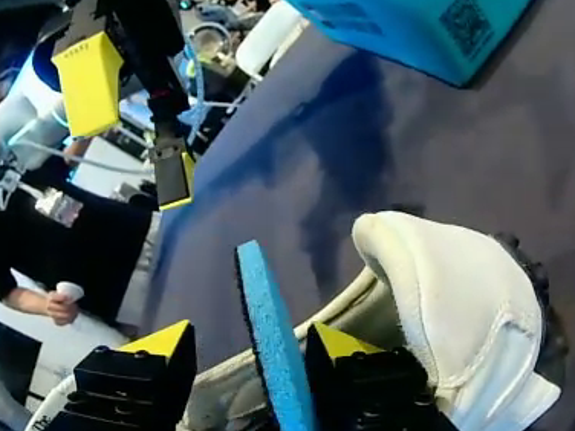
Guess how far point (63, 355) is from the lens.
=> Roughly 210.5 centimetres from the viewpoint.
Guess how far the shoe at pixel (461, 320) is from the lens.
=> Roughly 6.3 centimetres from the viewpoint.
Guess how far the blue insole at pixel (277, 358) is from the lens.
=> Roughly 7.9 centimetres from the viewpoint.
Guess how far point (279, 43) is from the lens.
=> Roughly 138.3 centimetres from the viewpoint.
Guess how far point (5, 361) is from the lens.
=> Roughly 158.3 centimetres from the viewpoint.
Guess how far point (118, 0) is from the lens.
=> Roughly 15.5 centimetres from the viewpoint.
